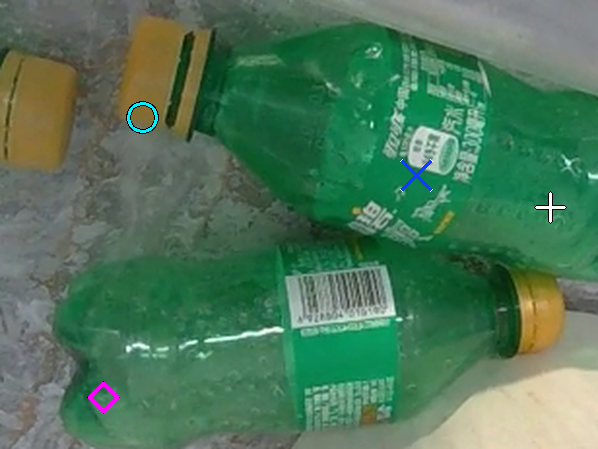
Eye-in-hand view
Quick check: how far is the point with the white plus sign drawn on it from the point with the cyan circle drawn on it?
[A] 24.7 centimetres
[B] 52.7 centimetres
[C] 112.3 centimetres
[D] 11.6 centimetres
D
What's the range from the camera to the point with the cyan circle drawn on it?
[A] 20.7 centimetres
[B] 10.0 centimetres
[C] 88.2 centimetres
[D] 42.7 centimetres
A
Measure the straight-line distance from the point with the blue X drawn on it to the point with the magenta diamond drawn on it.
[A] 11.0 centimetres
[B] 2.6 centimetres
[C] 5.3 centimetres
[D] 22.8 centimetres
A
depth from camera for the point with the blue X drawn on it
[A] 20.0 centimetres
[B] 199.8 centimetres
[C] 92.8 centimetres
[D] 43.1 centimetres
A
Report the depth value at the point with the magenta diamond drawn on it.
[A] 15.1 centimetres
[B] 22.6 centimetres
B
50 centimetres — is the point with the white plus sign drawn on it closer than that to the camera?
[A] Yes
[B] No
A
